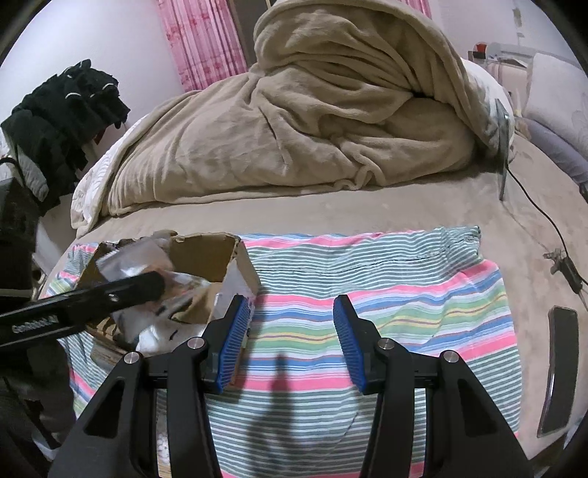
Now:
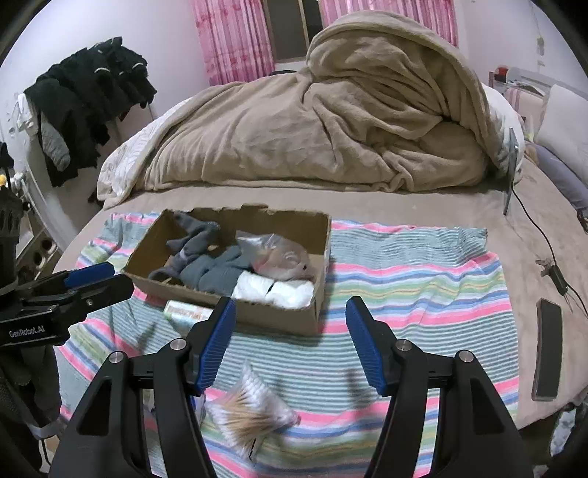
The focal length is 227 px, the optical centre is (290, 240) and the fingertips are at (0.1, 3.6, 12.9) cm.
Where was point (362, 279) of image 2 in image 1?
[298, 317]
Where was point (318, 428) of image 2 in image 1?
out of view
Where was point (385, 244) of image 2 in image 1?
[339, 262]
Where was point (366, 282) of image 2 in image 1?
[305, 320]
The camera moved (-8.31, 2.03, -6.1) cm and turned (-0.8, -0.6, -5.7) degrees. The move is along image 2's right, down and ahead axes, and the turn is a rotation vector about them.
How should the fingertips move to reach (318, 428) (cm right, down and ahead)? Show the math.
Match in image 1: out of view, so can't triangulate
Depth by eye ≈ 14.9 cm
Right of the camera ≈ 2.4 cm
Down from the camera ≈ 16.6 cm
From the fingertips = (right, down, depth) - fingertips = (2.4, 16.6, 14.9) - (0.1, 3.6, 12.9) = (2.3, 13.0, 2.0) cm
Between the fingers? no
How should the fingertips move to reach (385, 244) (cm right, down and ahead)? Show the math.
Match in image 1: (339, 262)
Lens distortion: too large to triangulate
Depth by eye ≈ 30.9 cm
Right of the camera ≈ 13.7 cm
Down from the camera ≈ 0.5 cm
From the fingertips = (right, down, depth) - fingertips = (13.7, 0.5, 30.9) - (0.1, 3.6, 12.9) = (13.6, -3.1, 18.0) cm
Between the fingers? no
